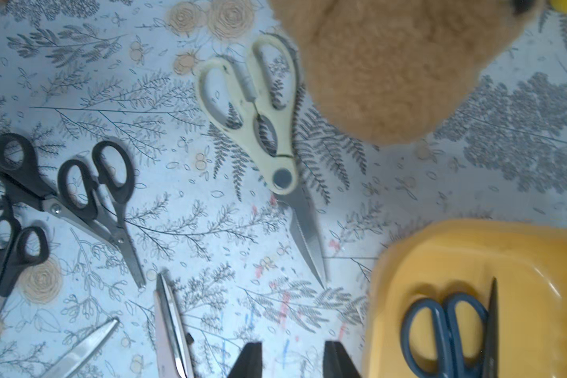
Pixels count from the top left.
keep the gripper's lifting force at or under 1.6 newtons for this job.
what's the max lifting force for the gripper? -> the lifting force should stay at or under 1.6 newtons.
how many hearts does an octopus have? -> three hearts
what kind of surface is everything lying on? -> it's a pale surface printed with leafy plants and flowers.
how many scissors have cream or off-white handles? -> just one
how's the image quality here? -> a bit soft and hazy, with a cool tint
how far is the dark blue-handled scissors at <444, 336> in front of gripper along the direction its pointing
I need it in m. No need to be exact. -> Approximately 0.07m.
Looking down from my wrist, is the dark blue-handled scissors at <444, 336> off to my left? -> No.
